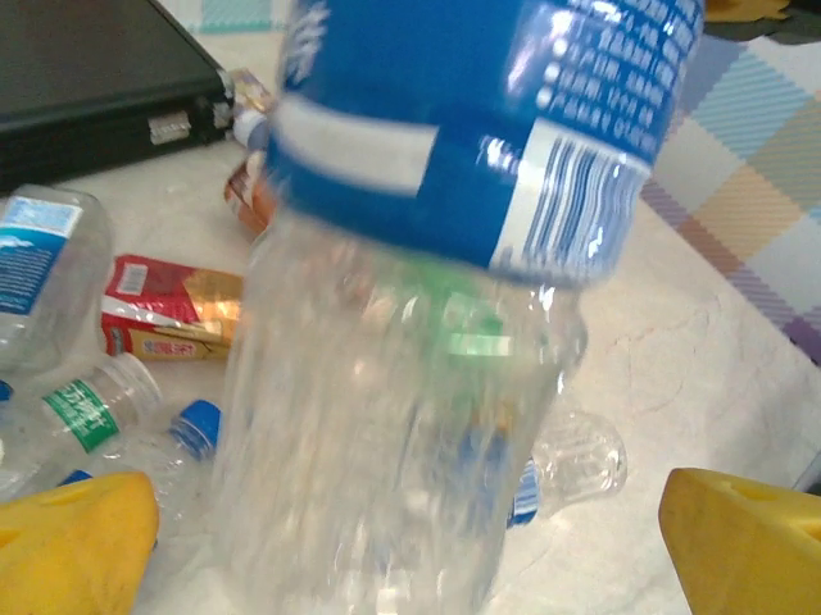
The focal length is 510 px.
Prompt: Is the strip of image to the left of the flat black case at (90,77) wider than the strip to its right?
Response: No

Prompt: A hand reaching in from which edge of the photo is less likely to knock the flat black case at (90,77), right or left?
Response: Right

